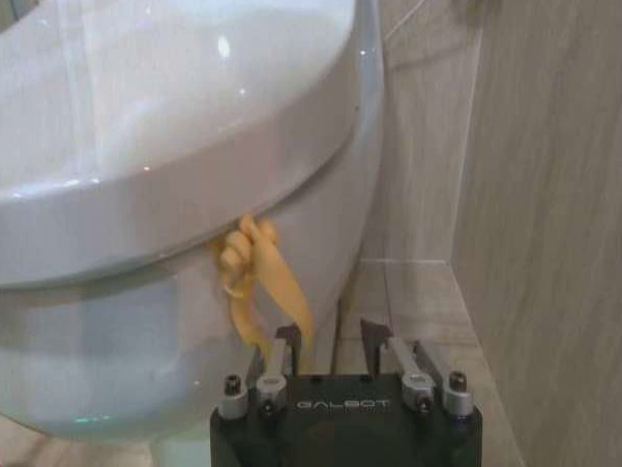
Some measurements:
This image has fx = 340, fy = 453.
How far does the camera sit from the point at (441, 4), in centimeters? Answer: ~66.8 centimeters
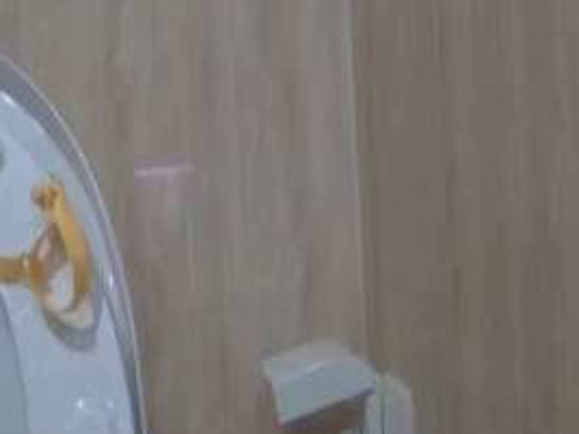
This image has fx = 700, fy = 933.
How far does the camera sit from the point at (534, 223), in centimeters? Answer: ~53.8 centimeters
